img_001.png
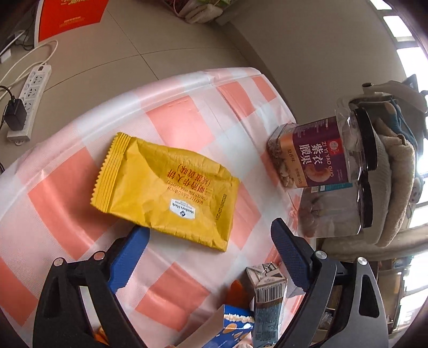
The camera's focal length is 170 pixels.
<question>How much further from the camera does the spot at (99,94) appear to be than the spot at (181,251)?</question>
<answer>roughly 19.3 cm</answer>
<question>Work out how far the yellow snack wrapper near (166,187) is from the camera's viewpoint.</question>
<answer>roughly 11.8 cm</answer>
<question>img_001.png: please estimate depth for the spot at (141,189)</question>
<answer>roughly 10.1 cm</answer>
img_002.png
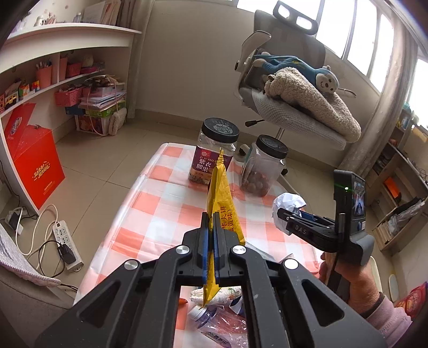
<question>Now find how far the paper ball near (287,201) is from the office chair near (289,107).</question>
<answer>roughly 35.9 cm</answer>
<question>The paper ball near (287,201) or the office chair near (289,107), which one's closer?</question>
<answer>the paper ball</answer>
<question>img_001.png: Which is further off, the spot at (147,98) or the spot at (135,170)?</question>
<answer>the spot at (147,98)</answer>
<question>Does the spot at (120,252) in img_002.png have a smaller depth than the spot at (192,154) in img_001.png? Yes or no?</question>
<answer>no</answer>
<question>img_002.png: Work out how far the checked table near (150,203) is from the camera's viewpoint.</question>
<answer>roughly 37.5 cm</answer>
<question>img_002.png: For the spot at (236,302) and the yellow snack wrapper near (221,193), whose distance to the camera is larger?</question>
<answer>the spot at (236,302)</answer>
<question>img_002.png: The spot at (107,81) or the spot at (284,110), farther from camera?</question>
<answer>the spot at (107,81)</answer>
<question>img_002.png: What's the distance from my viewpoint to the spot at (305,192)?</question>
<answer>roughly 106.2 cm</answer>
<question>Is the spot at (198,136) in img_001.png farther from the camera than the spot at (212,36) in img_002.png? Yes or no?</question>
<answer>no</answer>
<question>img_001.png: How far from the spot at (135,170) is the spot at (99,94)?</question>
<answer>roughly 39.1 cm</answer>
